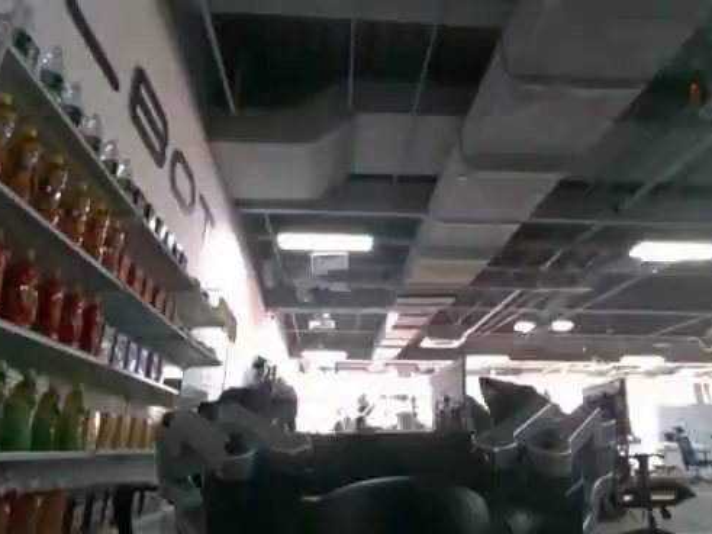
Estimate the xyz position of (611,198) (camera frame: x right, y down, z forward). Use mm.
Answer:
(1451, -390, 2719)

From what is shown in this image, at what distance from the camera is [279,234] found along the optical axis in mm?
3334

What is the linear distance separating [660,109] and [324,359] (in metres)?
2.739

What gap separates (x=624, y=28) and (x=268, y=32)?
144.4 cm

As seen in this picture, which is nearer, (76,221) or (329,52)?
(76,221)

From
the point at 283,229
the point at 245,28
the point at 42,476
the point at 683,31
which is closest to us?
the point at 42,476

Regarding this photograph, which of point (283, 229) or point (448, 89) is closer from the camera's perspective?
point (448, 89)

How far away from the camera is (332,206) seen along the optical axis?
9.469 feet

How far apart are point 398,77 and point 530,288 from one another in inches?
77.12

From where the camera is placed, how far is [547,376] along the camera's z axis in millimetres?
3816

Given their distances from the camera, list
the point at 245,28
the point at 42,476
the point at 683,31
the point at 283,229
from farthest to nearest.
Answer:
the point at 283,229 → the point at 245,28 → the point at 683,31 → the point at 42,476

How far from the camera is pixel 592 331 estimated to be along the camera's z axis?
13.086 ft

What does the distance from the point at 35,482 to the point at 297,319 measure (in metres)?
2.958

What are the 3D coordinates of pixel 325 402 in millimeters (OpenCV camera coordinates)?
(-232, 1036, 3656)

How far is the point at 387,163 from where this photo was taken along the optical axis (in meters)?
2.666

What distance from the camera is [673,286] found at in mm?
3546

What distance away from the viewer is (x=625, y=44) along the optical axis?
159.1cm

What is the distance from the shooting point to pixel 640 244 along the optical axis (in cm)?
292.8

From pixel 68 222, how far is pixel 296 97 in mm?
1652

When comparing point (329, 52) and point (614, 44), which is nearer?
point (614, 44)

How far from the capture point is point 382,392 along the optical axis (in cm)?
371.4

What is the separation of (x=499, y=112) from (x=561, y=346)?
8.629 feet

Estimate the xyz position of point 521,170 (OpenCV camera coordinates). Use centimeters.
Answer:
(76.1, -44.2, 221.1)
